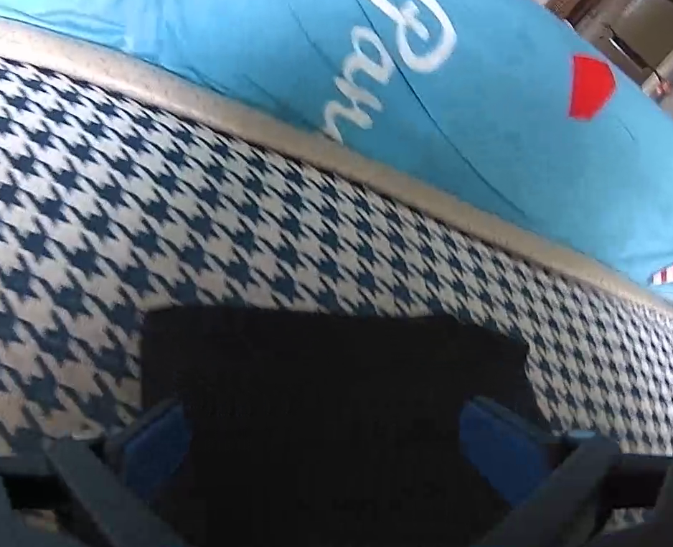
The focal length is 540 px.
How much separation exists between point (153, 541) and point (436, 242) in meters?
0.289

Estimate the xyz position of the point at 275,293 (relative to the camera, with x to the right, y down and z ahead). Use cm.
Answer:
(-2.7, 0.9, 23.7)

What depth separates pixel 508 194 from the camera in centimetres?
42.8

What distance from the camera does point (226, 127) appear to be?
0.292 m

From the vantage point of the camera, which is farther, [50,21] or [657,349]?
[657,349]

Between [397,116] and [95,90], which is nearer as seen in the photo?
[95,90]

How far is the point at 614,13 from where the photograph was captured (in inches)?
90.72

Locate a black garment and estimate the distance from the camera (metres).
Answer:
[336, 405], 0.211 metres

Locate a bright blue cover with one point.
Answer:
(250, 3)

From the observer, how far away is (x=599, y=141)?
42.8cm

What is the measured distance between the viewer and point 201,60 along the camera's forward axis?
29.7 cm

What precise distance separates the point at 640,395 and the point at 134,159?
14.88 inches

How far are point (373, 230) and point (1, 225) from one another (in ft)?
0.642

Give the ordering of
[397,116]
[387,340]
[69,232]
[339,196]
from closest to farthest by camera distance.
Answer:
1. [69,232]
2. [387,340]
3. [339,196]
4. [397,116]

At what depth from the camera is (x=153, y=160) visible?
24.9 cm

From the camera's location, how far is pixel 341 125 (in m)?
0.349

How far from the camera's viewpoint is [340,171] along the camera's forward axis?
323 mm

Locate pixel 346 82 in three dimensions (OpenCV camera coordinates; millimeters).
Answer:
(7, -124, 336)

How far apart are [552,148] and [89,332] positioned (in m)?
0.382
